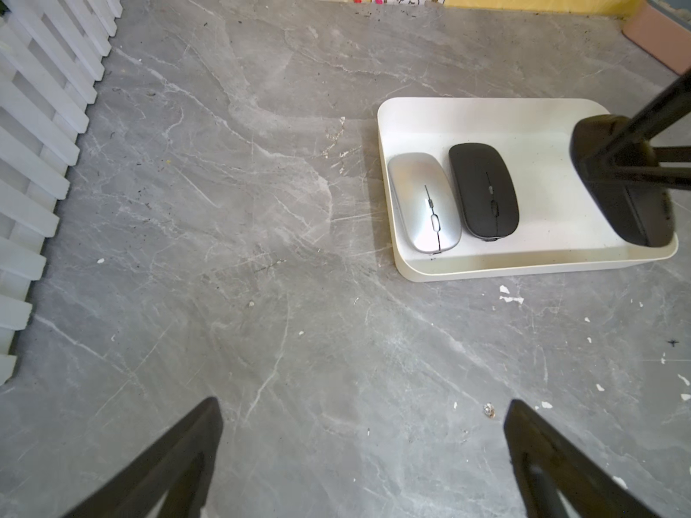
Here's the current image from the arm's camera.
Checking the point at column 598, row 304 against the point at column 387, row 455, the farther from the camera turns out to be the point at column 598, row 304.
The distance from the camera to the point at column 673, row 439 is 230 millimetres.
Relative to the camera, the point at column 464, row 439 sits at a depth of 226 millimetres.
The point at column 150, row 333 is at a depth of 243 millimetres.
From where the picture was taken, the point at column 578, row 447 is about 226 millimetres away.
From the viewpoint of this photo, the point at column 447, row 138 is 332 millimetres away.
